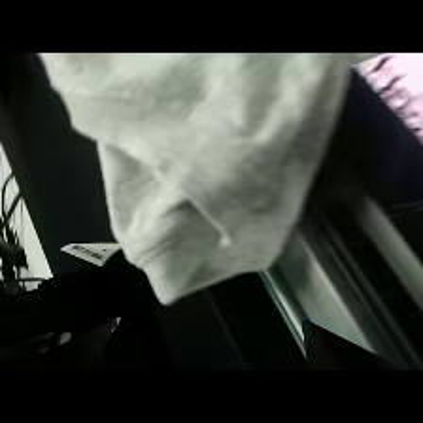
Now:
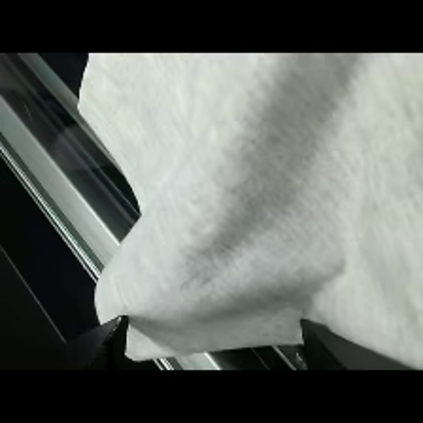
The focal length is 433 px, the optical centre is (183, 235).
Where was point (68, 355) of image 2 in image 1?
on the gripper
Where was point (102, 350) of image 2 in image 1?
on the gripper
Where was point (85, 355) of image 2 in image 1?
on the gripper
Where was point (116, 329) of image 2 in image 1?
on the gripper
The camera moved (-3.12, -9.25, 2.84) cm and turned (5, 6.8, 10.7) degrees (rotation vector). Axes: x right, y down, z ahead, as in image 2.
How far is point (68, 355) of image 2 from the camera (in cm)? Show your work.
In image 1: it moves with the camera, so can't triangulate
Estimated depth ≈ 14.5 cm
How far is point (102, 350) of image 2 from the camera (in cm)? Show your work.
In image 1: it moves with the camera, so can't triangulate
Estimated depth ≈ 16.2 cm
